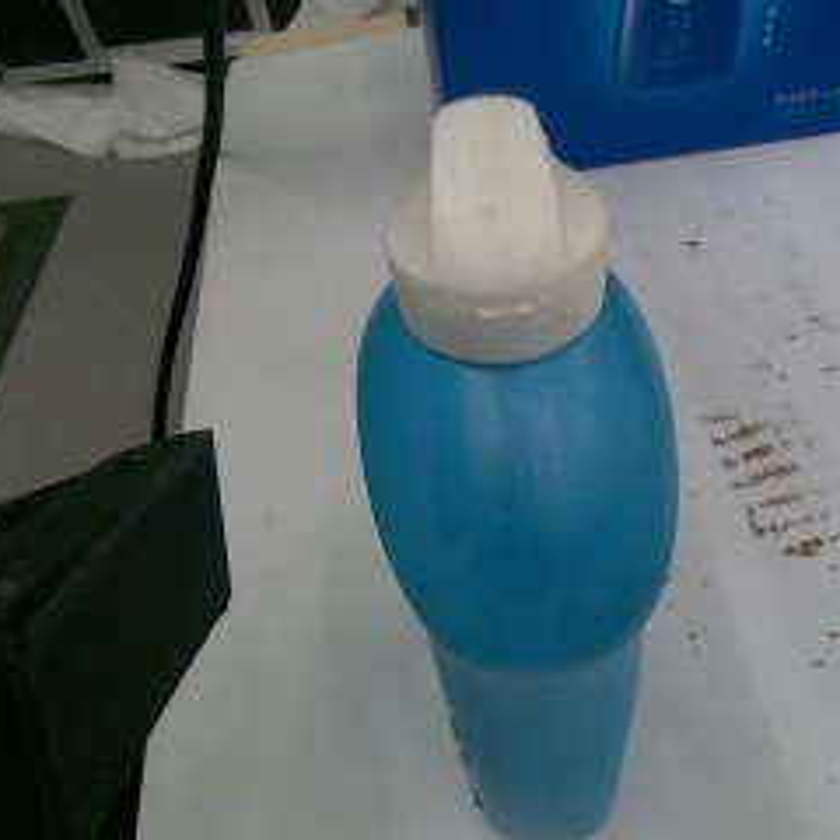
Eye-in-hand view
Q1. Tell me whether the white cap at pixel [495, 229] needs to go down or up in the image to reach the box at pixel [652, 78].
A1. Up

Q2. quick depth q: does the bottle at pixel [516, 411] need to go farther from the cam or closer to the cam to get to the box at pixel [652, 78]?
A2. Farther

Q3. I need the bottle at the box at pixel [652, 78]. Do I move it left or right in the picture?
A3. Right

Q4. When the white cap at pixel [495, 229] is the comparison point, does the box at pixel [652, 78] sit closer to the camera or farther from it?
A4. Farther

